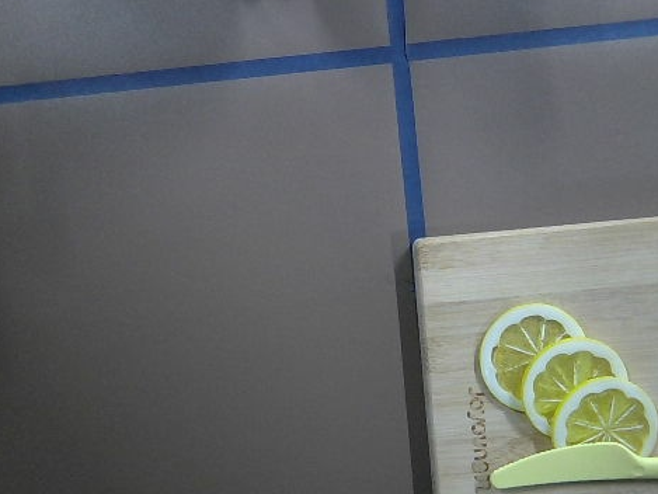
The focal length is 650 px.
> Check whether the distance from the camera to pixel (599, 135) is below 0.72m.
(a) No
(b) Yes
b
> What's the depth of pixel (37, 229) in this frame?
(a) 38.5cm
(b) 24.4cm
a
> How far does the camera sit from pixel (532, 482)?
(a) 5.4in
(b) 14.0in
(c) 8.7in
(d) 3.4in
b
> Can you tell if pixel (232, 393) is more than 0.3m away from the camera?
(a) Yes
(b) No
a
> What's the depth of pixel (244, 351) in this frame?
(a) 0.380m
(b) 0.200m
a
